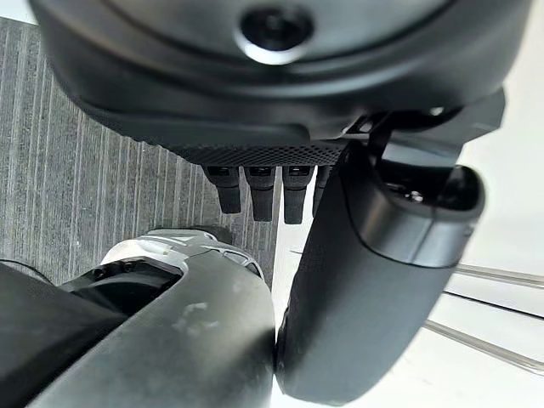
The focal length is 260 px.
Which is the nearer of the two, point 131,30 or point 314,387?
point 131,30

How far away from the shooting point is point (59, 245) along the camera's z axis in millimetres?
533

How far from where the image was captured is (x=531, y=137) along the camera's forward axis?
0.204 metres

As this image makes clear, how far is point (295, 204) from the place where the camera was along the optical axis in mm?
195

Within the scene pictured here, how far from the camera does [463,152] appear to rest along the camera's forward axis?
24.9 centimetres

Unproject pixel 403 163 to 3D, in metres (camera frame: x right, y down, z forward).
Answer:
(0.026, -0.011, 0.056)

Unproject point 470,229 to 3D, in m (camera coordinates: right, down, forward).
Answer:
(0.037, 0.003, 0.051)

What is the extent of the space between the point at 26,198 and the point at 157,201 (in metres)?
0.236

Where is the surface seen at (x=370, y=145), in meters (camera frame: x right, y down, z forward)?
(0.020, -0.016, 0.059)

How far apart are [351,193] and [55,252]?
27.02 inches

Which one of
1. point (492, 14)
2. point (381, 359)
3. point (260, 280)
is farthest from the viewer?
point (260, 280)

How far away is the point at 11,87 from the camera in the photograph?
487 millimetres

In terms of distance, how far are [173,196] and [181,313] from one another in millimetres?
581

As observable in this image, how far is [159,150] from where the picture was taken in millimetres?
588

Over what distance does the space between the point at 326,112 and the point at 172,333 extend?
0.224 ft

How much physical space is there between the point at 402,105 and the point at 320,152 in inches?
2.07

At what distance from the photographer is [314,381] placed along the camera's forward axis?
0.080 metres

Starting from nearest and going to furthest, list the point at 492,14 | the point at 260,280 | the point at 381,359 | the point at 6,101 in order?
the point at 492,14
the point at 381,359
the point at 260,280
the point at 6,101

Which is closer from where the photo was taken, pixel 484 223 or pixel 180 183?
pixel 484 223

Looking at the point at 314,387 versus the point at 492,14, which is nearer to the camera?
the point at 492,14

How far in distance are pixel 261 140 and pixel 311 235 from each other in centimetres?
2.8

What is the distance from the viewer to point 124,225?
0.576 metres

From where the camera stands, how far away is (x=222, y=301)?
9.6cm
